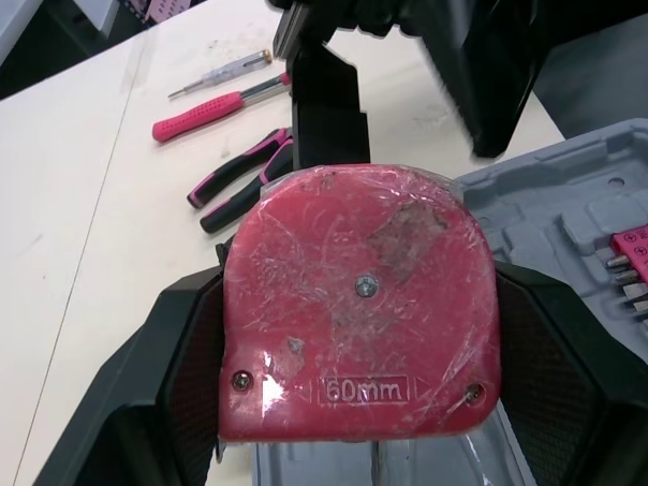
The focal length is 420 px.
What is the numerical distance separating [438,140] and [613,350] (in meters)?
0.246

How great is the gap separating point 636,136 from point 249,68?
1.187ft

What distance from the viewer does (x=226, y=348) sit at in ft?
0.274

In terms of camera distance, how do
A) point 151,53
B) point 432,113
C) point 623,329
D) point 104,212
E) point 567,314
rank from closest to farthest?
point 567,314
point 623,329
point 432,113
point 104,212
point 151,53

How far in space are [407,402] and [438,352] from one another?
0.011 metres

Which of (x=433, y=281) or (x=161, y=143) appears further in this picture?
(x=161, y=143)

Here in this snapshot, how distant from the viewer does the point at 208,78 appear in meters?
0.470

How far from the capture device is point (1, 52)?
0.787m

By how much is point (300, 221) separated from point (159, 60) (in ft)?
1.901

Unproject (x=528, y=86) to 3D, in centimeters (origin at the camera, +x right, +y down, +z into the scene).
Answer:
(4.0, -3.1, 8.2)

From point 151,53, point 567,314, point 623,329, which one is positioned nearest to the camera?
point 567,314

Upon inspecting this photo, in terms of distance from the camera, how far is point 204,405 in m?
0.073

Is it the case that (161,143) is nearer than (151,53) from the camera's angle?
Yes

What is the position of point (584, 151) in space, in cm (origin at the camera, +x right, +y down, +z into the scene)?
(13.7, -4.8, 21.9)

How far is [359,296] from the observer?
0.083m

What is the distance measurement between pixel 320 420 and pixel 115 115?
1.826 ft

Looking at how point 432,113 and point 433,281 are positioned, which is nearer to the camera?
point 433,281

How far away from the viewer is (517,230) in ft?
0.702

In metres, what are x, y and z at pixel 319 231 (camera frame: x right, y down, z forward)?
(-0.001, -0.002, 0.086)

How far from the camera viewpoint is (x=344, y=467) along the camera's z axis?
194 millimetres

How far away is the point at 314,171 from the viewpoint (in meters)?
0.091

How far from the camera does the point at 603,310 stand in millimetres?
188

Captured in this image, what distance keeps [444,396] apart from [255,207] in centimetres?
5.3
